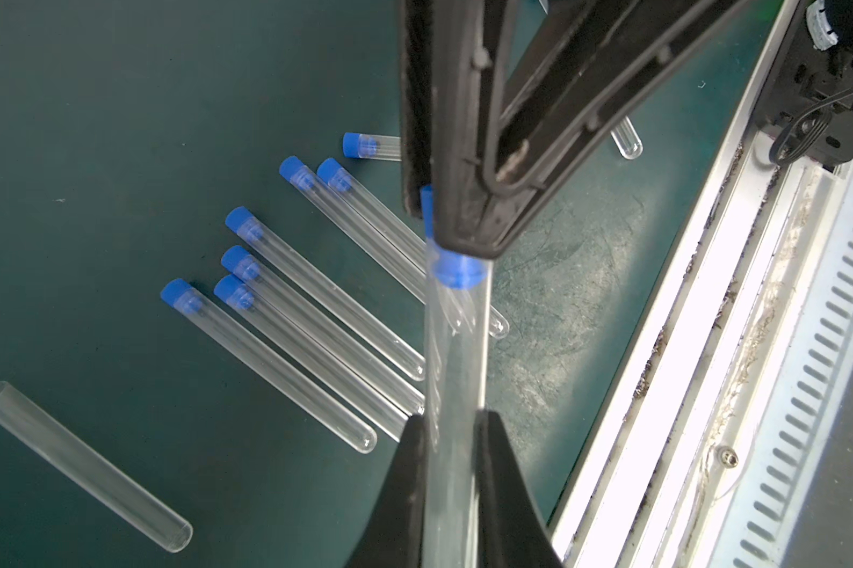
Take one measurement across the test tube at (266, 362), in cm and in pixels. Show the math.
Actual size ~ 16.0 cm
Opposite edges: (167, 285), (374, 446)
Size in pixels = sqrt((374 - 167)**2 + (446 - 285)**2) = 262 px
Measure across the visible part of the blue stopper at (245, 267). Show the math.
Actual size ~ 2.5 cm
Opposite edges: (226, 251), (257, 277)
Size in pixels = sqrt((257 - 226)**2 + (277 - 251)**2) = 40 px
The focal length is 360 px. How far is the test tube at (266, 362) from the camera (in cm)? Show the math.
Depth = focal length * actual size / size in pixels = 360 * 16.0 / 262 = 22.0 cm
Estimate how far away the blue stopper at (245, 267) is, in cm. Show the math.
Depth = focal length * actual size / size in pixels = 360 * 2.5 / 40 = 22.5 cm
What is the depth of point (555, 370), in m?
0.230
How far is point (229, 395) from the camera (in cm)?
22.1
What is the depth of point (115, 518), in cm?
21.0
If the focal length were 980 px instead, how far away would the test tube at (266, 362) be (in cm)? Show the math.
Depth = focal length * actual size / size in pixels = 980 * 16.0 / 262 = 59.8 cm
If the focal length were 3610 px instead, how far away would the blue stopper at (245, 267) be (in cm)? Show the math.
Depth = focal length * actual size / size in pixels = 3610 * 2.5 / 40 = 225.6 cm
